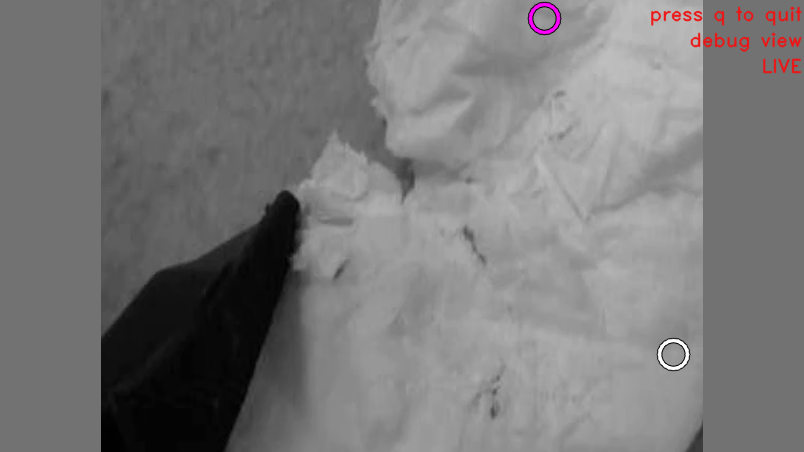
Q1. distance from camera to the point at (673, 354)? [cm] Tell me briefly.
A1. About 10.1 centimetres from the camera.

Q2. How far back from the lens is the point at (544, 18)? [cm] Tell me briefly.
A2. 12.1 centimetres, roughly.

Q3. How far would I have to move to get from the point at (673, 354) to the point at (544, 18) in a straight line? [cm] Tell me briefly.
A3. It's about 6.6 centimetres.

